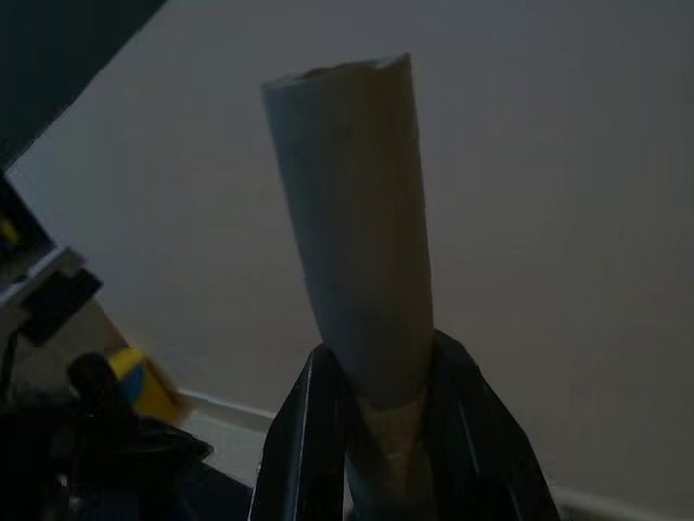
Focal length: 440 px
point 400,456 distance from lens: 90 mm.
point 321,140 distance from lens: 63 mm.
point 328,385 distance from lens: 79 mm.
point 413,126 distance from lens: 69 mm.
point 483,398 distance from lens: 76 mm.
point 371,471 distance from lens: 90 mm.
